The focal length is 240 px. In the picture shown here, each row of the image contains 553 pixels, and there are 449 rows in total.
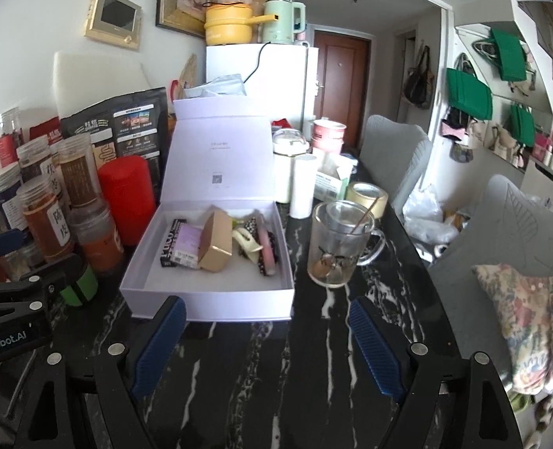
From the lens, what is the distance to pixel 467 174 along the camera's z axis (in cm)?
161.8

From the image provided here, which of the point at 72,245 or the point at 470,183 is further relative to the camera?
the point at 470,183

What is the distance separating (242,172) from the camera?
45.8cm

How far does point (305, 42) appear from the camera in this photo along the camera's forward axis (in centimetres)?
91.0

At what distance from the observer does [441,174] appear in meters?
1.731

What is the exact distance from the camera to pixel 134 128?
39.8 cm

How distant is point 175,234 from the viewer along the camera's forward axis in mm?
402

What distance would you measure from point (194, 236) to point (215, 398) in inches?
10.31

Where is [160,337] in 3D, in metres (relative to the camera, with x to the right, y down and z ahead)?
(-0.046, 0.045, 0.082)

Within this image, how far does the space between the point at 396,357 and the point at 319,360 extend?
217mm

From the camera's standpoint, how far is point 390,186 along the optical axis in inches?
26.27

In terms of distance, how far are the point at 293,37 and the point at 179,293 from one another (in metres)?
1.127

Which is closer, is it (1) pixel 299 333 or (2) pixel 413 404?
(2) pixel 413 404

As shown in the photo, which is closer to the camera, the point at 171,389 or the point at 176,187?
the point at 171,389

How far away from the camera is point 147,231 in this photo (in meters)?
0.350

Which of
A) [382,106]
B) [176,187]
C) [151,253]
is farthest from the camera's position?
[382,106]

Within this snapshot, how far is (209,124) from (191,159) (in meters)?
0.103

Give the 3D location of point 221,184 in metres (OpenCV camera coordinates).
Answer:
(-0.102, -0.075, 0.444)

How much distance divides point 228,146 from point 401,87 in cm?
299.6

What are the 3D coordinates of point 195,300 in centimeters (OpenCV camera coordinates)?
(-9.4, 8.9, 26.4)

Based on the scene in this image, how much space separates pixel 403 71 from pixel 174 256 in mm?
3269

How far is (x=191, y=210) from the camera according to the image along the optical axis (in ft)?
1.438

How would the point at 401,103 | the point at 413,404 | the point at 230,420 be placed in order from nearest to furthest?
1. the point at 413,404
2. the point at 230,420
3. the point at 401,103
